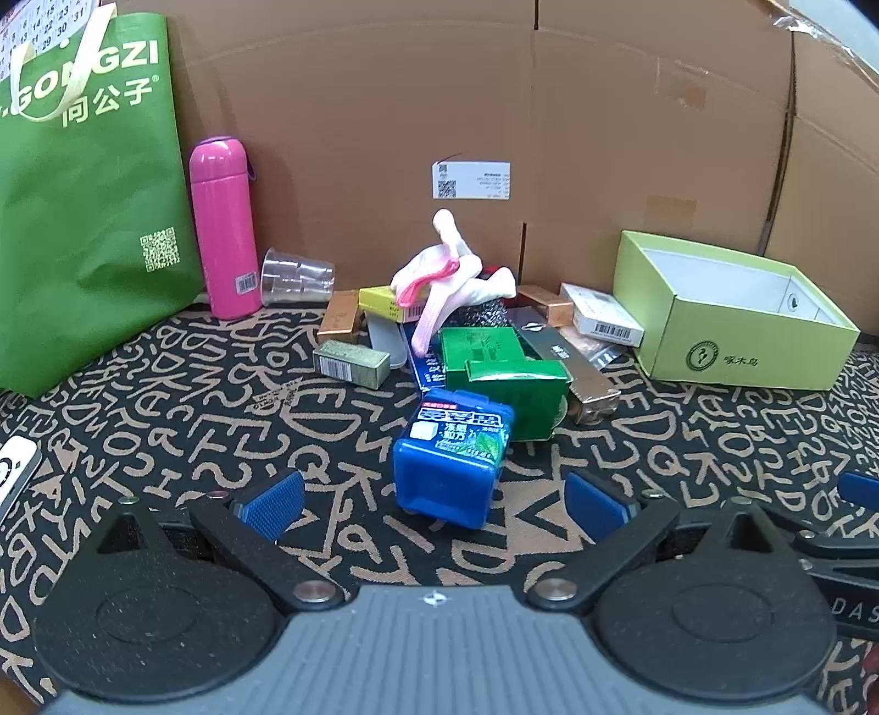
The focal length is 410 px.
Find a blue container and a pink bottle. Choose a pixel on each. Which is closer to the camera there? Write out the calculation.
Blue container: pixel (453, 458), depth: about 19.8 cm
Pink bottle: pixel (222, 231), depth: about 36.5 cm
Comparison: 19.8 < 36.5
Closer: blue container
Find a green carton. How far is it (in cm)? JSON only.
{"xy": [505, 373], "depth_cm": 24.6}
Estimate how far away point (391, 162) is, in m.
0.38
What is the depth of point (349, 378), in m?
0.33
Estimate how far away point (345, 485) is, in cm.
24.8
